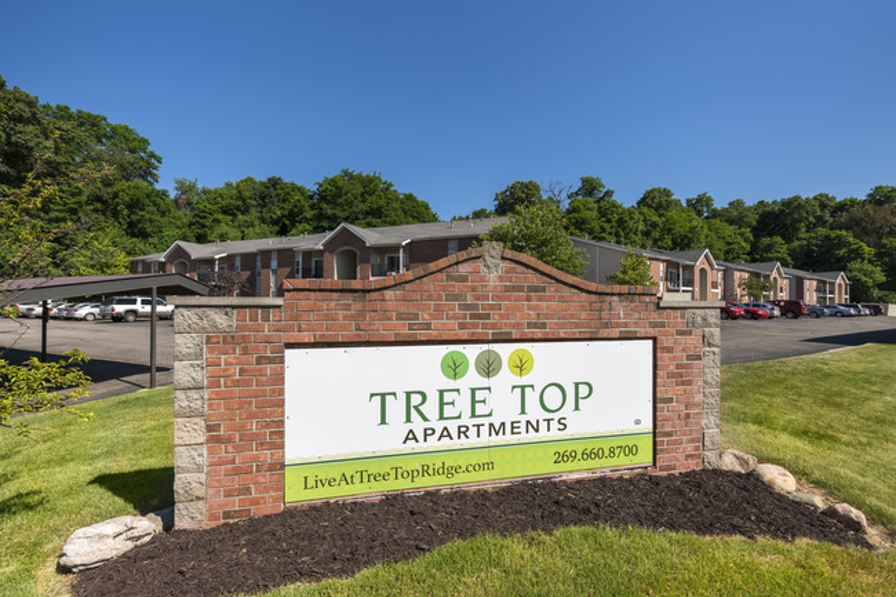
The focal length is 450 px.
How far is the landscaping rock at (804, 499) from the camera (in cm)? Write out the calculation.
Edges: (789, 494), (825, 508)
Physical size ~ 39.2 cm
Size in the image = sqrt((825 - 789)**2 + (508 - 494)**2) = 39 px
Depth = focal length * physical size / size in the image = 450 * 39.2 / 39 = 452.3 cm
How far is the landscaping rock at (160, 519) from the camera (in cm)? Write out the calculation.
Edges: (144, 516), (173, 516)
Physical size ~ 25.9 cm
Size in the image = 173 - 144 = 29 px
Depth = focal length * physical size / size in the image = 450 * 25.9 / 29 = 401.9 cm
